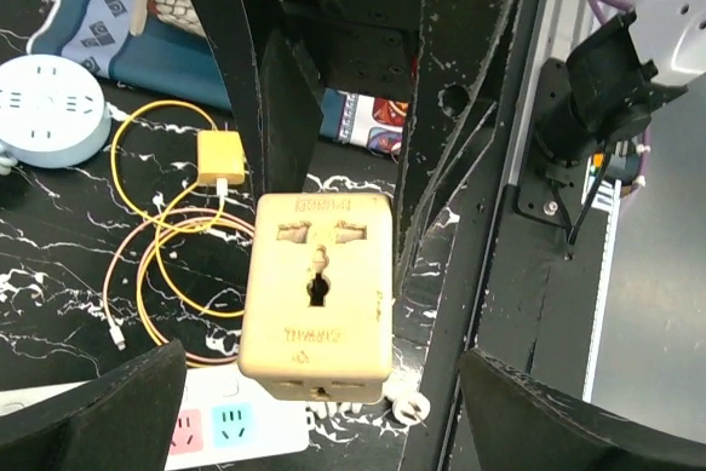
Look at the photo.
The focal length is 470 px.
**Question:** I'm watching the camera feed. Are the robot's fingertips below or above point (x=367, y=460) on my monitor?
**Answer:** above

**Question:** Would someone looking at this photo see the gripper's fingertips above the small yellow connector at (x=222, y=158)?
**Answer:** no

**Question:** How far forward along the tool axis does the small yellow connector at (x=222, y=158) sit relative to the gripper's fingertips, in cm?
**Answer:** 29.6 cm

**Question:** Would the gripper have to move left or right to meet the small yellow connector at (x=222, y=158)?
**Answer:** left

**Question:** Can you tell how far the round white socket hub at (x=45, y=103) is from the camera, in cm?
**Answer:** 41.8 cm

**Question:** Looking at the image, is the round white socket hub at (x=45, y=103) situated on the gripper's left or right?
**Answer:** left

